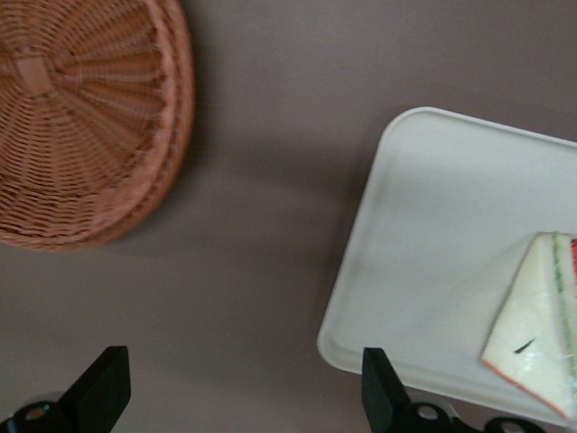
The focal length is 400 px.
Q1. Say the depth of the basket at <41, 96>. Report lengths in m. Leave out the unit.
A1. 0.336

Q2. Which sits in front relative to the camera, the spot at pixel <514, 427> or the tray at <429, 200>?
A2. spot at pixel <514, 427>

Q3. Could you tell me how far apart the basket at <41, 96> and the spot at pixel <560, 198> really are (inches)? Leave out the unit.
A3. 17.8

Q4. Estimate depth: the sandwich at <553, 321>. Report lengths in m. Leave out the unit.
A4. 0.313

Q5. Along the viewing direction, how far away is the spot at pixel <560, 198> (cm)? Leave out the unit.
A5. 33.9

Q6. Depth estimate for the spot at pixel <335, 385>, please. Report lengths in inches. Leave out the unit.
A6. 16.8

